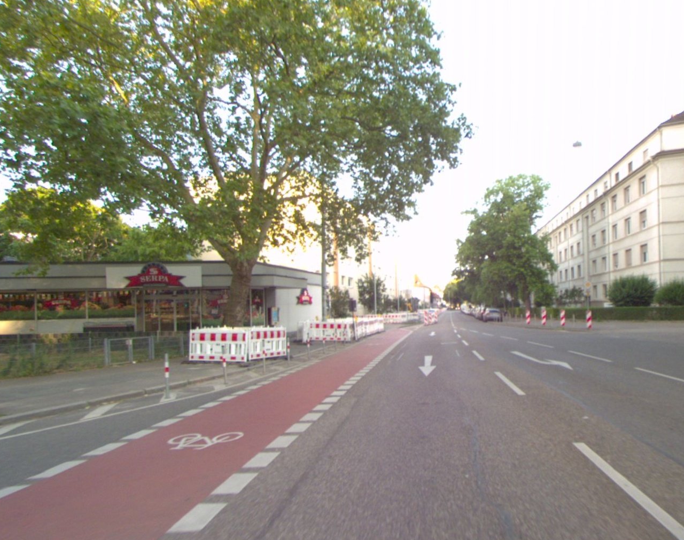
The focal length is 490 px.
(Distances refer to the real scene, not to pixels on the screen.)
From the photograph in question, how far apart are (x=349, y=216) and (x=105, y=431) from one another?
2076 centimetres

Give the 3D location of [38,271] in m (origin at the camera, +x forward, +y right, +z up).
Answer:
(22.59, -12.12, -0.21)

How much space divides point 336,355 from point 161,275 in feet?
34.4

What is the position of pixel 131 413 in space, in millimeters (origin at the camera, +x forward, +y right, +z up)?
(9421, -3690, -2642)

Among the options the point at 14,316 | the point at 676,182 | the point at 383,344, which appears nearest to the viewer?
the point at 383,344

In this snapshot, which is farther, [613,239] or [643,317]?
[613,239]

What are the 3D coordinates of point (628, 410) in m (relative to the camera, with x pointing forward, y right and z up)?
(6.57, 4.34, -2.11)

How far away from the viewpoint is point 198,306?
109ft

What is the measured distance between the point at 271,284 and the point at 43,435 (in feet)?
57.1

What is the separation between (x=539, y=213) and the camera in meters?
54.7

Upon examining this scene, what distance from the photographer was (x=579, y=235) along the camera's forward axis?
60420 mm

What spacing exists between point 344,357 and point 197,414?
31.6 feet

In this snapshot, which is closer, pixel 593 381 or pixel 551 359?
pixel 593 381

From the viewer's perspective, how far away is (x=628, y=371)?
1046 cm

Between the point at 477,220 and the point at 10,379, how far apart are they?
47.6m

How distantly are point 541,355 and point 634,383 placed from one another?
540cm

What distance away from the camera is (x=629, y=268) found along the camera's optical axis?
141ft

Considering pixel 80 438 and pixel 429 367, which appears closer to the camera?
pixel 80 438

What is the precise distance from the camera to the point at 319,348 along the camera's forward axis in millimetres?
22912

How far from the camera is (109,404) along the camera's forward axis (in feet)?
33.4

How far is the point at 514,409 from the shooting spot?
720 cm

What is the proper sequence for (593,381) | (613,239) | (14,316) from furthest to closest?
(613,239)
(14,316)
(593,381)

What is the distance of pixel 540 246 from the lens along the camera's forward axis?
164 ft
